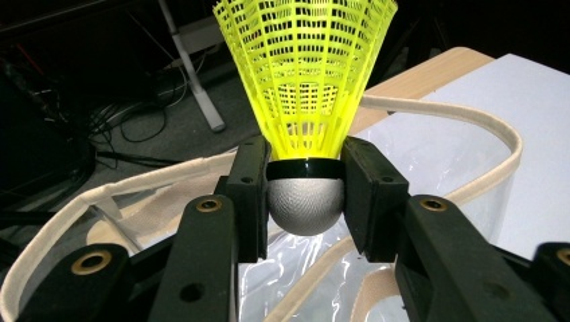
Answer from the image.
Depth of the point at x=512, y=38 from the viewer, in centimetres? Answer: About 108.7 cm.
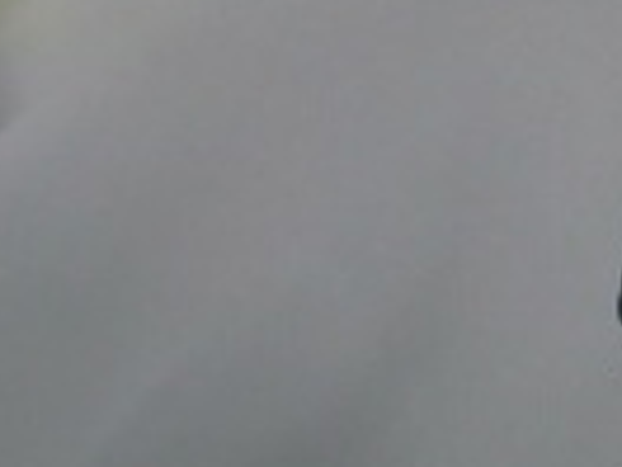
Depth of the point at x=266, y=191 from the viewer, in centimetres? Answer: About 17.4 cm.
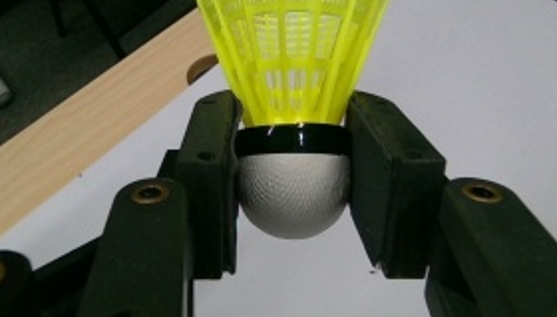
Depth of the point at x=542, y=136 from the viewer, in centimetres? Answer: About 32.2 cm.
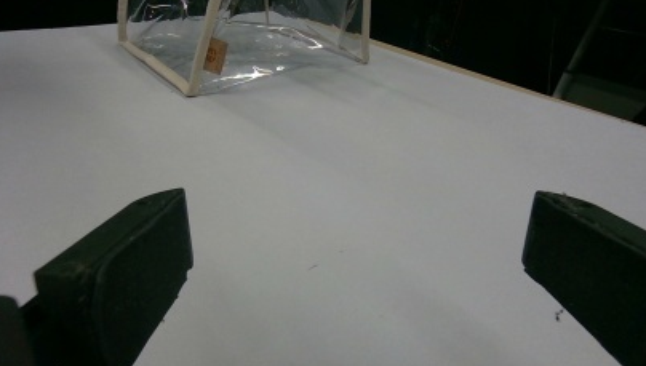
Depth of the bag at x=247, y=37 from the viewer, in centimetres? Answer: About 41.1 cm.
